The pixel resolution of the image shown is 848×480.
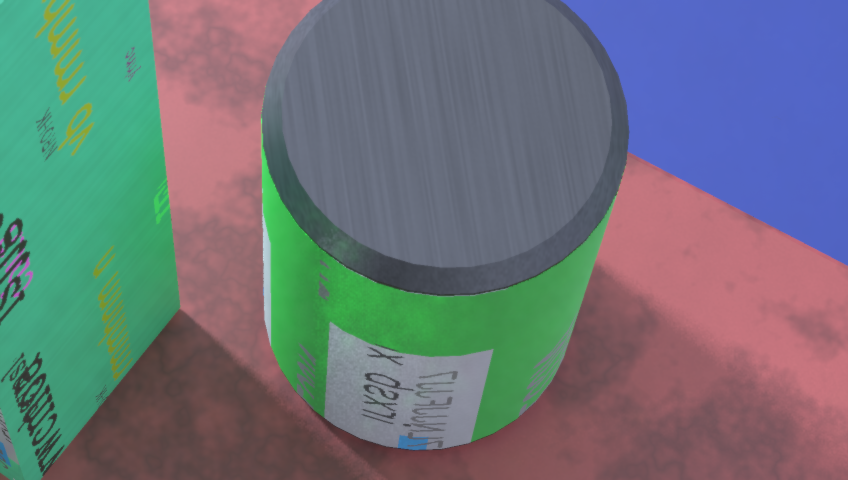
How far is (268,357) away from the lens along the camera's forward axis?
1.888 feet

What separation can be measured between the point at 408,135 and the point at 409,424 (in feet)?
0.303

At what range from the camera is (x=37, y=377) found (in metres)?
0.511

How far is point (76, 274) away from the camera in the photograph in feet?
1.615

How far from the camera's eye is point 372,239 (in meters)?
0.470

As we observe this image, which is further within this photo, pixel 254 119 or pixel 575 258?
pixel 254 119

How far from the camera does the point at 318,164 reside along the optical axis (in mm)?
475

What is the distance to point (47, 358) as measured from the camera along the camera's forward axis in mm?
509

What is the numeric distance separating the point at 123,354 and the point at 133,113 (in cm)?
10.9

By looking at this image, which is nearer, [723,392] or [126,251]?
[126,251]

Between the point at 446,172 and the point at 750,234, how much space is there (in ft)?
0.465

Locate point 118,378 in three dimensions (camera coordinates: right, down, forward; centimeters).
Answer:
(-7.2, 3.3, 56.7)

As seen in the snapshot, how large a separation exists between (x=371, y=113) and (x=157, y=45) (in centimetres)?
14.0

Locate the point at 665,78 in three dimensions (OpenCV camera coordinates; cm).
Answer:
(15.0, -10.0, 149.8)

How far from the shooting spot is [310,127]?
0.478 m

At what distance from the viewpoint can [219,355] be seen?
575mm

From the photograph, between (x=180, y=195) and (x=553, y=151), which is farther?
(x=180, y=195)

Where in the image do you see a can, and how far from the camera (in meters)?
(434, 208), 0.473 meters
